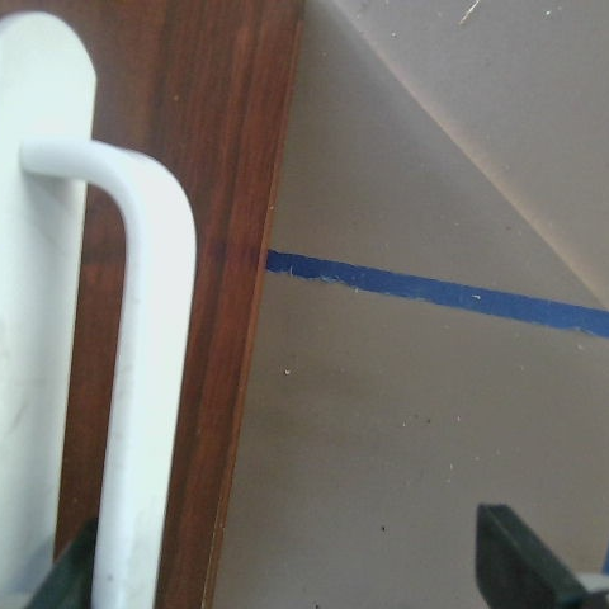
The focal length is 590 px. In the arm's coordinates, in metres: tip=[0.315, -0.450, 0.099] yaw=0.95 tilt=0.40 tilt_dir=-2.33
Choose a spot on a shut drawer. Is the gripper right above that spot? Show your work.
Shut drawer: pixel (223, 190)
Where the gripper would land: (368, 433)
Gap right in the image ~ -0.039 m
Gap up in the image ~ 0.098 m
Image right, in the arm's axes = (cos(yaw), sin(yaw)) = (cos(0.95), sin(0.95)) = (0.582, 0.813)
Image up, in the arm's axes = (-sin(yaw), cos(yaw)) = (-0.813, 0.582)
Move = gap right * image right + gap up * image up = -0.039 * (0.582, 0.813) + 0.098 * (-0.813, 0.582) = (-0.102, 0.025) m
New position = tip + move = (0.315, -0.450) + (-0.102, 0.025) = (0.213, -0.425) m
Length of the move = sqrt((-0.102)**2 + 0.025**2) = 0.105 m
Lined up (within 0.02 m)? 0.105 >= 0.02, so no
